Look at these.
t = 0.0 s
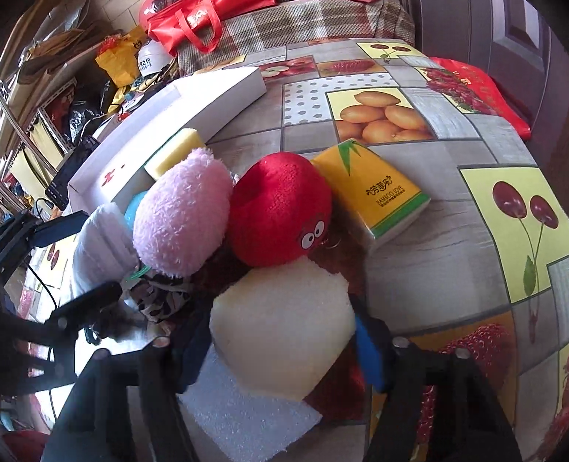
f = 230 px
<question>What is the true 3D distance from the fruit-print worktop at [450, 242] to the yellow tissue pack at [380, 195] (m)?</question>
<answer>Around 0.061m.</answer>
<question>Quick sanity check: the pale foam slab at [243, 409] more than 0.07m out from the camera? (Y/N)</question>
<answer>Y</answer>
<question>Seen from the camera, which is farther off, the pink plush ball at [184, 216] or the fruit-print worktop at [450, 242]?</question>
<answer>Looks like the fruit-print worktop.</answer>
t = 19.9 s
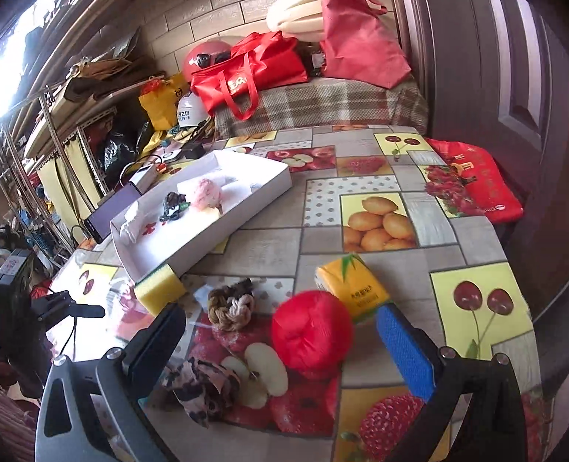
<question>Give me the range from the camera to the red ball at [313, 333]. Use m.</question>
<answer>It's roughly 0.152m from the lens.</answer>
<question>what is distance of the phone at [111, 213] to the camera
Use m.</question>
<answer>Looks like 0.412m.</answer>
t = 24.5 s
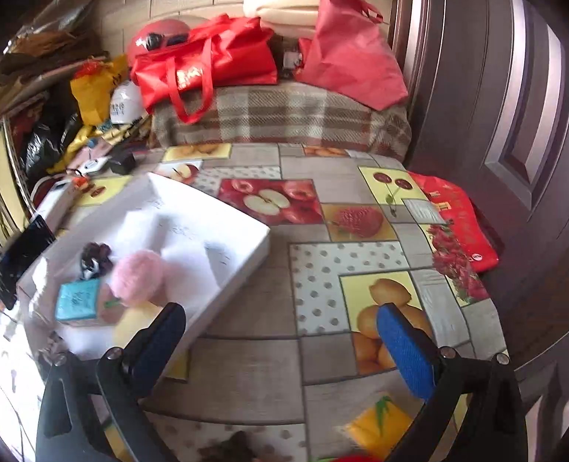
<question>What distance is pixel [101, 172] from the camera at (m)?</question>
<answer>Approximately 0.413m.</answer>
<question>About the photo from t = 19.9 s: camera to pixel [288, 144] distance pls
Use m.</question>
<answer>Somewhere near 0.552m.</answer>
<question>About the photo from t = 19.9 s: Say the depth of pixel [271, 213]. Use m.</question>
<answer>Estimated at 0.355m.</answer>
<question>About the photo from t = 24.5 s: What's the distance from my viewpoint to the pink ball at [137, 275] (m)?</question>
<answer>Around 0.163m.</answer>
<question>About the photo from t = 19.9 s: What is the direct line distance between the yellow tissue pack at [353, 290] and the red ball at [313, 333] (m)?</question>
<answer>Straight line: 0.067m.</answer>
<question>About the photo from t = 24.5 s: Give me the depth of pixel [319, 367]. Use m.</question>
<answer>Looks like 0.183m.</answer>
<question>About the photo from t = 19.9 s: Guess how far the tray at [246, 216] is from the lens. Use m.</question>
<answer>Somewhere near 0.341m.</answer>
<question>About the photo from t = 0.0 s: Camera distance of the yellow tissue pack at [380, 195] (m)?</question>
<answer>The yellow tissue pack at [380, 195] sits about 0.123m away.</answer>
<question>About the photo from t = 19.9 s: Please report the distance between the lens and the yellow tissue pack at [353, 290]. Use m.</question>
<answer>It's about 0.200m away.</answer>
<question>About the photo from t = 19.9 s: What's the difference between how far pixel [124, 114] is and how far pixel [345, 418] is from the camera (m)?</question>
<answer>by 0.798m</answer>
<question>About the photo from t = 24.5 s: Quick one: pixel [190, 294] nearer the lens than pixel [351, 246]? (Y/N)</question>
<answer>Y</answer>
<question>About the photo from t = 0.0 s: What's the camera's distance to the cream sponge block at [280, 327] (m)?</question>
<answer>It's roughly 0.092m from the lens.</answer>
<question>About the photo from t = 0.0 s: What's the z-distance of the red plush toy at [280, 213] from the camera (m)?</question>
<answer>Maybe 0.105m.</answer>
